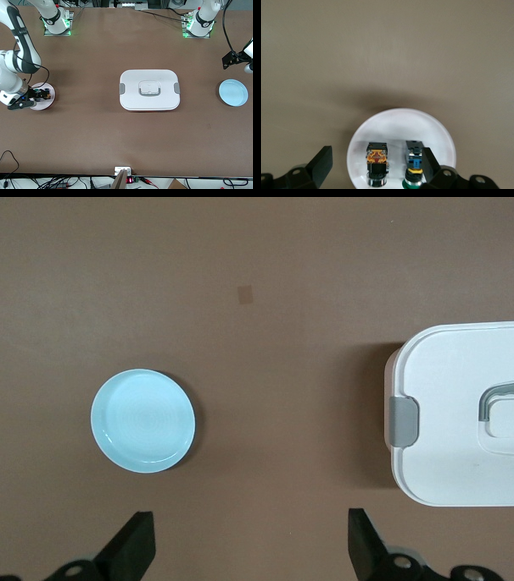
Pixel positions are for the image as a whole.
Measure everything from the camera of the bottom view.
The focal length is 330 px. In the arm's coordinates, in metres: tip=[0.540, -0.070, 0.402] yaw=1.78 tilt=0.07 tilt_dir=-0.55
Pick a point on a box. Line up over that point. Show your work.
Box: pixel (474, 414)
Where the gripper would land: (279, 395)
Gap right in the picture ≈ 0.248 m
Gap up in the picture ≈ -0.004 m
Picture right, in the arm's axes = (cos(yaw), sin(yaw)) = (cos(1.78), sin(1.78)) = (-0.208, 0.978)
Picture up, in the arm's axes = (-sin(yaw), cos(yaw)) = (-0.978, -0.208)
Move = gap right × picture right + gap up × picture up = 0.248 × (-0.208, 0.978) + (-0.004) × (-0.978, -0.208) = (-0.048, 0.243) m
New position = tip + move = (0.540, -0.070) + (-0.048, 0.243) = (0.492, 0.173) m
Length of the move = √((-0.048)² + 0.243²) = 0.248 m
Already lined up (within 0.02 m)? 0.248 ≥ 0.02, so no
